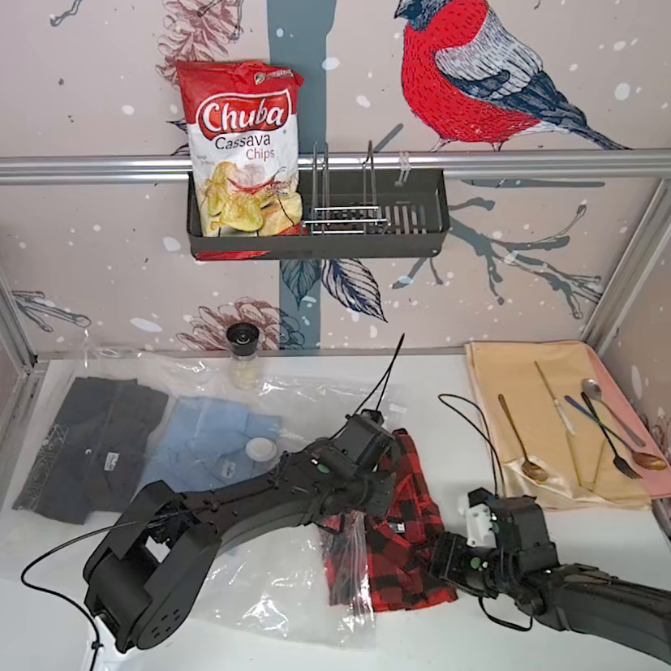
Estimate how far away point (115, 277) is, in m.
1.168
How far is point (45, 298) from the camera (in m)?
1.189
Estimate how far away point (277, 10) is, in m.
0.824
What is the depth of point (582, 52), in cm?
85.7
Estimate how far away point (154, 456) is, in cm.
104.5
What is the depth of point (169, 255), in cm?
112.7
